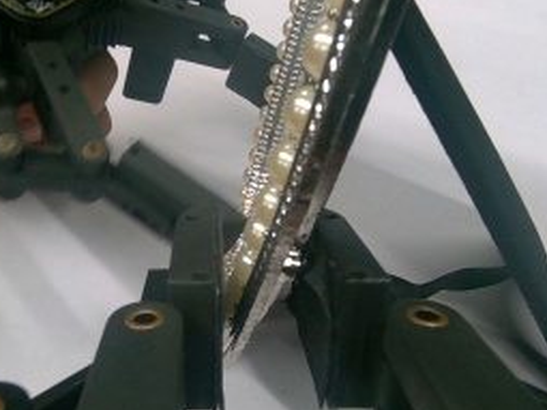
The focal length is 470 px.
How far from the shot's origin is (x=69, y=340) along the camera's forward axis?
0.171 meters

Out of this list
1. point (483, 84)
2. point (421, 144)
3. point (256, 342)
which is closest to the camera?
point (256, 342)

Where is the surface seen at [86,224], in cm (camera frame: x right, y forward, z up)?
(-9.0, 21.6, -0.9)

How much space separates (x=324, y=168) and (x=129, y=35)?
139 millimetres

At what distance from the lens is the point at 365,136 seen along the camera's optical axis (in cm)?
24.0

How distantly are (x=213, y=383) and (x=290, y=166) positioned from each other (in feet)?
0.122

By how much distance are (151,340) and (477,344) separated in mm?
44

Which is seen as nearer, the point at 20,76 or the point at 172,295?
the point at 172,295

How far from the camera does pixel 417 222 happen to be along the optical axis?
198mm

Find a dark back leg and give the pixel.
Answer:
[470, 159]

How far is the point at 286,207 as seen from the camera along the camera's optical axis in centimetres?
7.5

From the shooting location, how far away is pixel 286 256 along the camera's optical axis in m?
0.081

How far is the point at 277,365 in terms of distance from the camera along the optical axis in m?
0.158

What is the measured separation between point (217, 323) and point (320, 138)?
33 millimetres

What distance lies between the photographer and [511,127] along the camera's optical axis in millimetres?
233

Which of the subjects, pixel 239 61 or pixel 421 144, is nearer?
pixel 239 61

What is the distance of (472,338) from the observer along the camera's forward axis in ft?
0.221

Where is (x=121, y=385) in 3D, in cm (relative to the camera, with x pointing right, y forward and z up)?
(-1.8, 5.4, -2.2)
